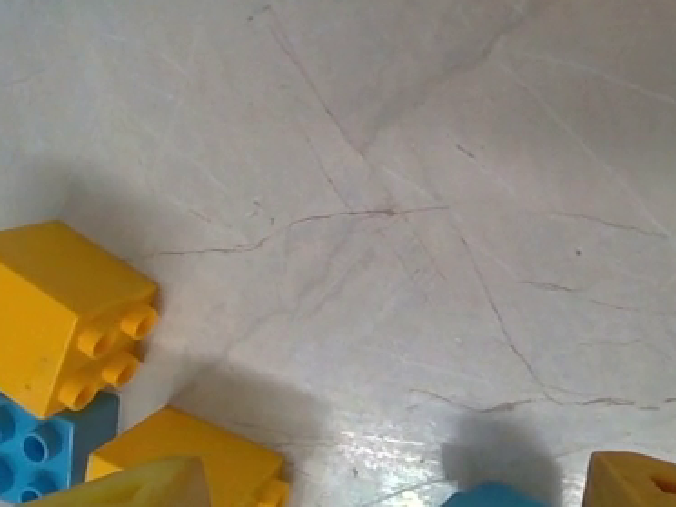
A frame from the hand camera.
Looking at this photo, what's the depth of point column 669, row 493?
7.7 centimeters
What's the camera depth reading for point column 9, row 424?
20.2 centimeters
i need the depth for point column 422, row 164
16.6 centimeters
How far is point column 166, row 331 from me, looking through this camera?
20.2 centimeters
